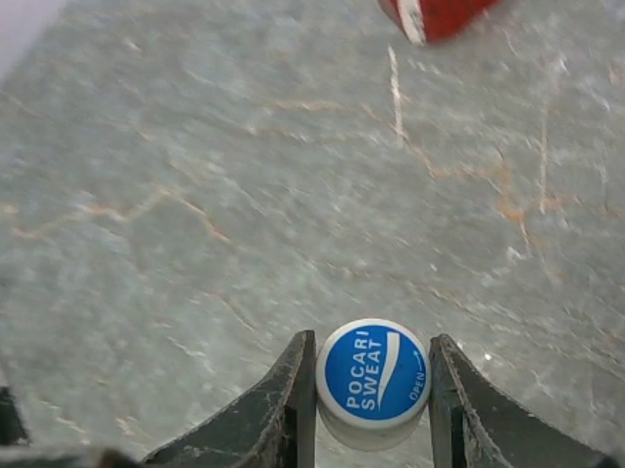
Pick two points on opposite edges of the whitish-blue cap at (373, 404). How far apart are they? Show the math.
True size: about 3.2 cm
Opposite edges: (373, 319), (373, 450)
Apparent size = 450 - 319 = 131 px
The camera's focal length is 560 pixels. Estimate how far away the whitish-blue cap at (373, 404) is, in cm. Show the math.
Distance = focal length * true size / apparent size = 560 * 3.2 / 131 = 13.7 cm
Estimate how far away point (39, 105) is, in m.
0.470
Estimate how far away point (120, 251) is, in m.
0.370
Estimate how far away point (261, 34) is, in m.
0.379
